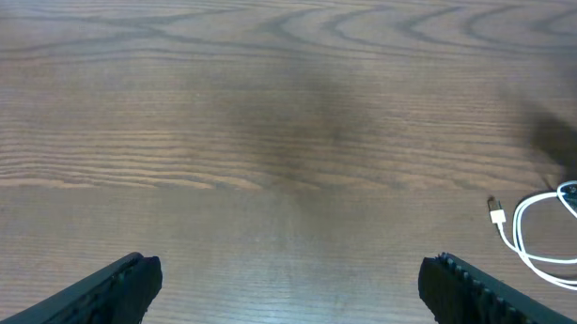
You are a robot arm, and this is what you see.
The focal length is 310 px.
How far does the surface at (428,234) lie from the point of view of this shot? 36 centimetres.
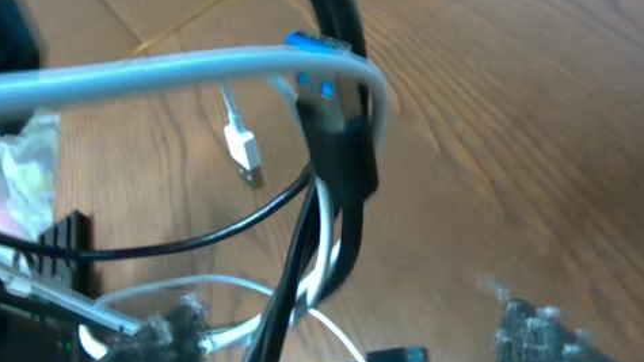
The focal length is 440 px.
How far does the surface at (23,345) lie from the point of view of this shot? 39 centimetres.
